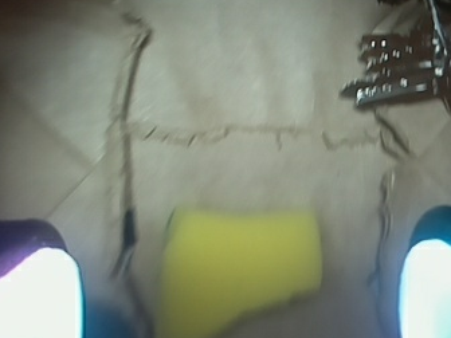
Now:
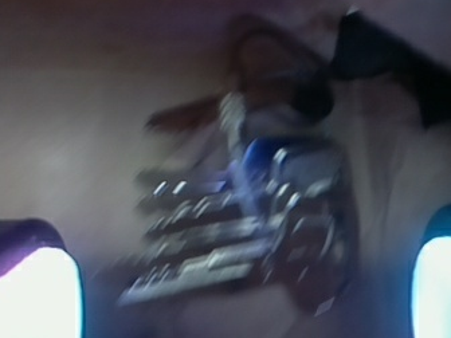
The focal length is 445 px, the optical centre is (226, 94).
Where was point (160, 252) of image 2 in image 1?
[373, 79]
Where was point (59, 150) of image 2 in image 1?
[313, 27]
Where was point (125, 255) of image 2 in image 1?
[354, 82]
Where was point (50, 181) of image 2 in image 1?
[310, 44]
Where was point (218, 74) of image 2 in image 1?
out of view
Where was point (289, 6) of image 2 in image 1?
out of view
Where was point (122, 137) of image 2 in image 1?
[346, 19]
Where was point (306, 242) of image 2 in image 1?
out of view
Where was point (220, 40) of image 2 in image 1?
out of view
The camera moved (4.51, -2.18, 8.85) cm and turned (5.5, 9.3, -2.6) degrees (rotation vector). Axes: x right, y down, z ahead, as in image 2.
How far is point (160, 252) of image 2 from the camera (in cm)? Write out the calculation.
In image 1: (373, 79)
Lens distortion: small
Corrected for the turn = (373, 79) rotated by (-5.5, -9.3, 2.6) degrees = (296, 126)
Shift in x = 296 - 160 = 136 px
Pixels from centre = 296 - 226 = 70 px
Depth = (focal length × move right - pixels from centre × move ahead) / shift = (445 × 4.51 - 70 × 8.85) / 136 = (2006.95 - 619.5) / 136 = 1387.45 / 136 = 10.2 cm
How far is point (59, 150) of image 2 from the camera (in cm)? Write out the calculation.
In image 1: (313, 27)
Lens distortion: small
Corrected for the turn = (313, 27) rotated by (-5.5, -9.3, 2.6) degrees = (241, 73)
Shift in x = 241 - 59 = 182 px
Pixels from centre = 241 - 226 = 15 px
Depth = (focal length × move right - pixels from centre × move ahead) / shift = (445 × 4.51 - 15 × 8.85) / 182 = (2006.95 - 132.75) / 182 = 1874.2 / 182 = 10.3 cm
